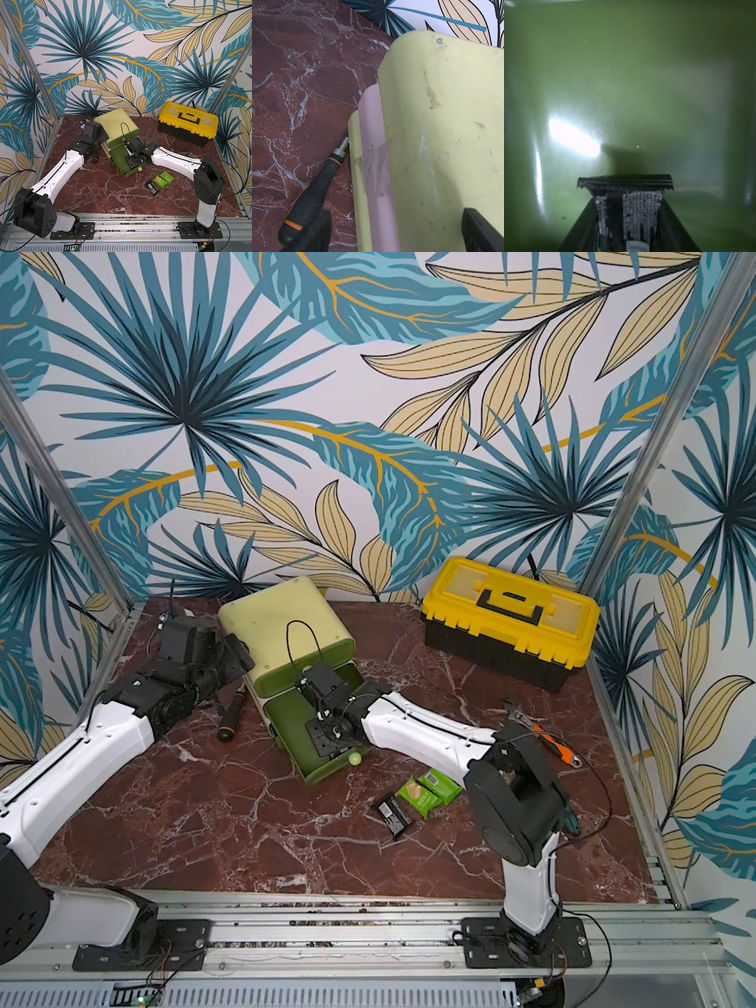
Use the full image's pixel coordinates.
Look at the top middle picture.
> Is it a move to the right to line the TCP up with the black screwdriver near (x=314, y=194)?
No.
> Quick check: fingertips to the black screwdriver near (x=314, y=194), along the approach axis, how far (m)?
0.110
